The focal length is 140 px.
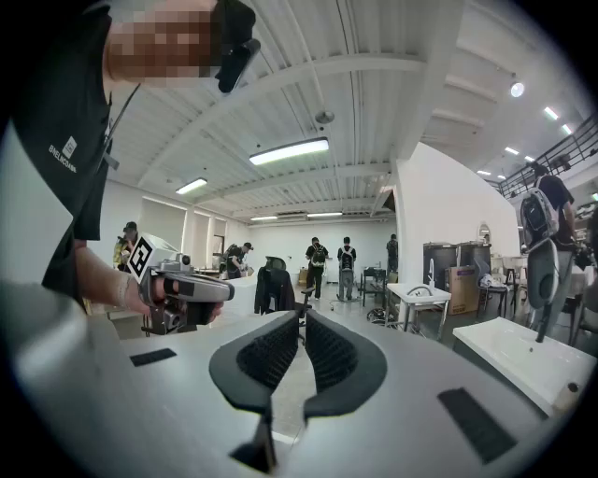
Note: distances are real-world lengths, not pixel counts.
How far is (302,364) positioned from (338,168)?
349.2 cm

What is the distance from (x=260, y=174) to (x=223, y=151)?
3.379ft

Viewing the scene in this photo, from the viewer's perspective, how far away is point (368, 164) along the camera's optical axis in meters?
2.652

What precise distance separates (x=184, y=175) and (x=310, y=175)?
329.7 centimetres

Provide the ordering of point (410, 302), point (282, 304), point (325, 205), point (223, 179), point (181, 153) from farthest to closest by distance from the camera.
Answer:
point (325, 205) → point (223, 179) → point (181, 153) → point (282, 304) → point (410, 302)

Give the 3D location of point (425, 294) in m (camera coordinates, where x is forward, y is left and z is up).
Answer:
(1.237, -1.433, -0.638)

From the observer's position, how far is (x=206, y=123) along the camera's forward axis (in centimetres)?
142.5

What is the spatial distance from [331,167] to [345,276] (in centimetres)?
276.5

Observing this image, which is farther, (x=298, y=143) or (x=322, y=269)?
(x=322, y=269)

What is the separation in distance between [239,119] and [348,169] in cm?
229.0

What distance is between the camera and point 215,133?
6.034 ft

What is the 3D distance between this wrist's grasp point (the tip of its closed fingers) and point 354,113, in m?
2.403

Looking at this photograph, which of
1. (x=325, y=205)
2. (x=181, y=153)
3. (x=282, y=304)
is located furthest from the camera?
(x=325, y=205)

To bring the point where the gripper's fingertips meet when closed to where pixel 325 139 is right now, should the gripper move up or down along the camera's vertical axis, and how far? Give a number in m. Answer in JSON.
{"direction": "up", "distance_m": 1.418}

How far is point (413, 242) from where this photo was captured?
6.142 ft

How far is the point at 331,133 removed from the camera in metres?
1.937

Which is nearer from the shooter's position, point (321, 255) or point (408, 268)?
point (408, 268)

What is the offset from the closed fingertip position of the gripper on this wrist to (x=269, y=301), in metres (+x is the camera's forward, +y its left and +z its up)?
(1.694, 0.411, -0.792)

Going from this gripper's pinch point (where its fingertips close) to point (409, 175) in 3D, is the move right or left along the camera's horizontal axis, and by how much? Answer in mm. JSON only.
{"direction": "right", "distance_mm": 1907}

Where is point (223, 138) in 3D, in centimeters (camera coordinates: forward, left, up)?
(199.7, 135.0, 177.2)

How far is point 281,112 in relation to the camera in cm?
158.3

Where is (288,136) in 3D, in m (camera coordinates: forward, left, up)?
(2.074, 0.205, 1.729)

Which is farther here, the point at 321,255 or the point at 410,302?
the point at 321,255

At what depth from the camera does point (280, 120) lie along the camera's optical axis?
5.688ft

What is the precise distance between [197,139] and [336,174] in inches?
112.37

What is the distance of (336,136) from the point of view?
6.603 feet

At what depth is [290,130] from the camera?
1926 mm
